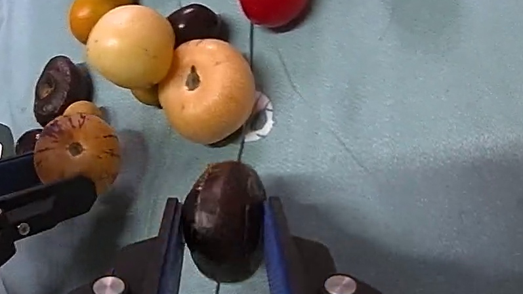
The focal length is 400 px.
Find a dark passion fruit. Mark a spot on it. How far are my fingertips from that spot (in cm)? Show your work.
Where the fingertips would meet: at (229, 219), depth ≈ 12.9 cm
Dark passion fruit: at (223, 230), depth ≈ 11.1 cm
Forward = object depth - fingertip depth = 11.1 - 12.9 = -1.8 cm
Right of the fingertips ≈ -0.2 cm
Down from the fingertips ≈ -0.2 cm
Distance = √(forward² + right² + down²) = √((-1.8)² + (-0.2)² + (-0.2)²) = 1.8 cm
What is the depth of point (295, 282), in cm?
7.9
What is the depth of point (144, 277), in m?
0.084
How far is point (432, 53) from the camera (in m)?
0.148
